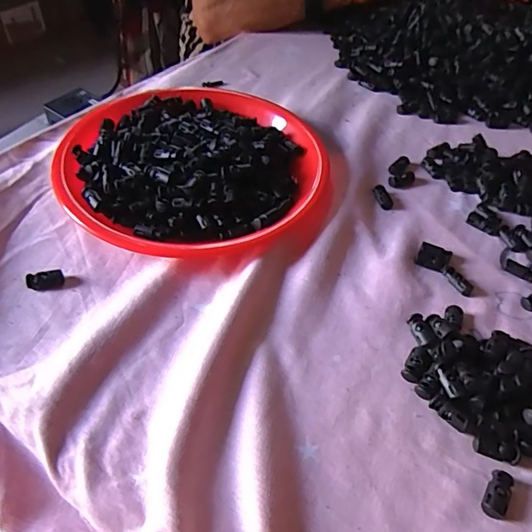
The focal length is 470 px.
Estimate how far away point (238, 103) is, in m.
0.455
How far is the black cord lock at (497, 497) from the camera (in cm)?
29.0
